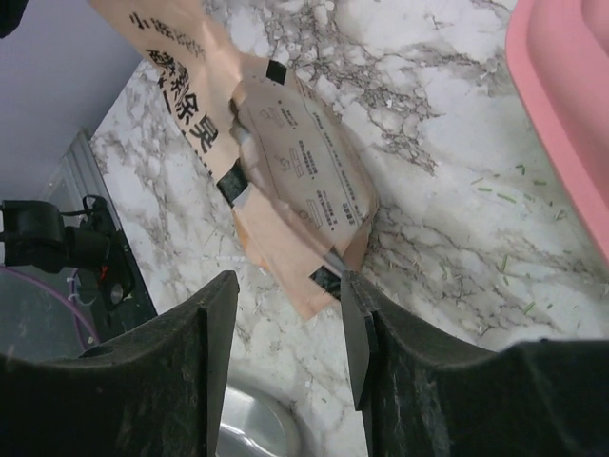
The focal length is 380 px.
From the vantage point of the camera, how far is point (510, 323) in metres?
0.28

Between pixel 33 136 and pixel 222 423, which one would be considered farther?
pixel 33 136

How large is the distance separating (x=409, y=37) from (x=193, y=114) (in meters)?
0.24

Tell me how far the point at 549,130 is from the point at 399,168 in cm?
14.8

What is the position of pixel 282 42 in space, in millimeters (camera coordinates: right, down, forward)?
(-31, -238, 472)

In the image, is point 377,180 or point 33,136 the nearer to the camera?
point 377,180

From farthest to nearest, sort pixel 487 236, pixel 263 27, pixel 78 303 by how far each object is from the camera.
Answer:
pixel 78 303
pixel 263 27
pixel 487 236

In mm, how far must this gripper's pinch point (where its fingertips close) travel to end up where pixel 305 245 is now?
91

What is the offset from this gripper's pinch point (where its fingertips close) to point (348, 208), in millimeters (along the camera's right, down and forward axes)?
(39, -34, 138)

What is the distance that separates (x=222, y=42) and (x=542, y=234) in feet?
0.87

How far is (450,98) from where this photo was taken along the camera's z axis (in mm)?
340

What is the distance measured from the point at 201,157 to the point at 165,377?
212 millimetres

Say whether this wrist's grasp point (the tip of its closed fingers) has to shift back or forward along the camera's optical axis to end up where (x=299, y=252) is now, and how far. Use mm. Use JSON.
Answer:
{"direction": "forward", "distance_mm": 91}

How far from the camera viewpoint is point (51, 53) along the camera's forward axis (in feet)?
2.04

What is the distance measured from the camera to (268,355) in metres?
0.40

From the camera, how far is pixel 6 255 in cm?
47.7

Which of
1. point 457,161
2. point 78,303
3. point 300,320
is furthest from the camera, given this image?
point 78,303

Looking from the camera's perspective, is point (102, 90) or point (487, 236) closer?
point (487, 236)

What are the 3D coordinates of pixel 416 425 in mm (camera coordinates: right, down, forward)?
(19, 34, 64)

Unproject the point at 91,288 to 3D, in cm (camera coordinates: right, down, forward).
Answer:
(-35.1, 9.4, 60.7)

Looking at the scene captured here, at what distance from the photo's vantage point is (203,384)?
0.09 meters

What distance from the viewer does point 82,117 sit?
724mm

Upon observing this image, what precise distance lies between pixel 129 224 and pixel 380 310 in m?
0.57

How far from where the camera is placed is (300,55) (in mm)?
452

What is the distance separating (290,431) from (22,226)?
1.389 feet

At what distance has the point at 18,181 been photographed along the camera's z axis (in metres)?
0.75

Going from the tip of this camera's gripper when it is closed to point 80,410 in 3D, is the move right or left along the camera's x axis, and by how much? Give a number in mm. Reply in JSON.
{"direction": "left", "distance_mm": 22}
